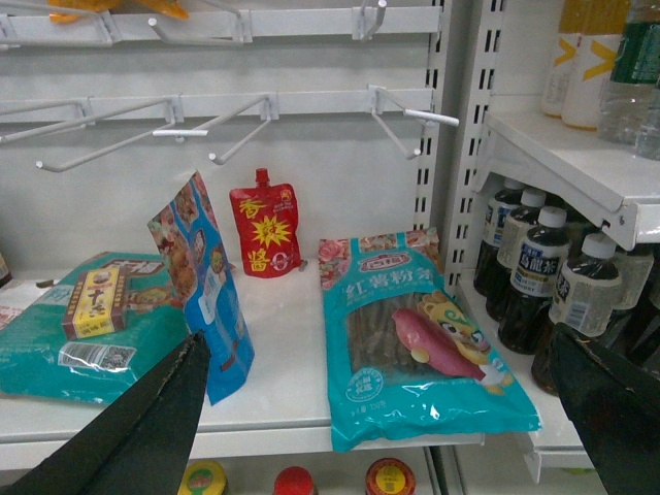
pixel (62, 368) / the snack bag near (413, 341) distance ... 38 centimetres
camera proximity the snack bag near (413, 341) vs pixel (191, 68) ... The snack bag near (413, 341)
viewer distance to pixel (62, 368) ... 44 centimetres
lens-to-pixel (284, 72) distance ... 58 centimetres
camera depth of pixel (356, 21) ... 53 centimetres
depth at pixel (276, 473) ... 71 centimetres
more distant of pixel (300, 122) / pixel (130, 251) ... Pixel (130, 251)
